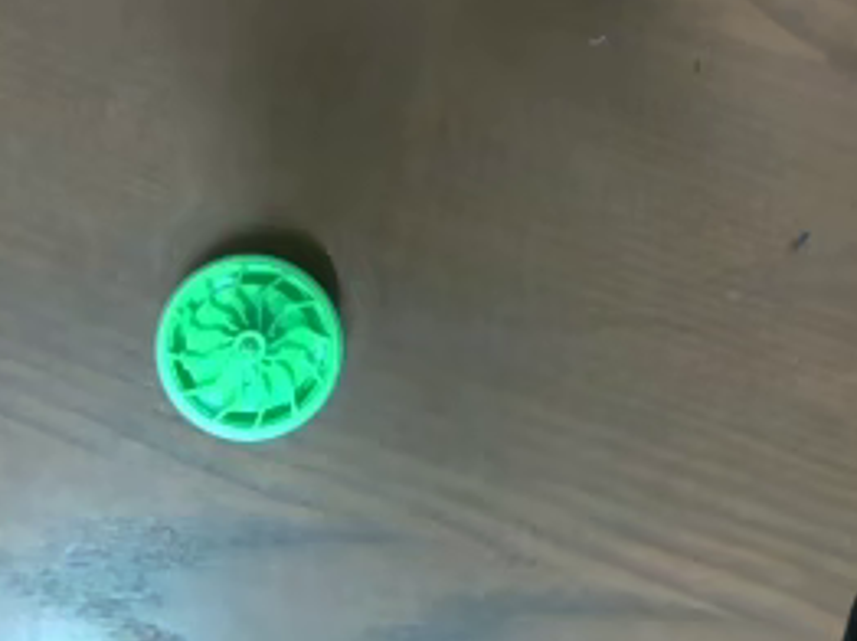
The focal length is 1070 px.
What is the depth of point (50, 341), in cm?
31.4
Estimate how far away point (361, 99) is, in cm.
33.0
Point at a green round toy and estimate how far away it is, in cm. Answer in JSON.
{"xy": [253, 328], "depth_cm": 29.7}
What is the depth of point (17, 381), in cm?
31.2
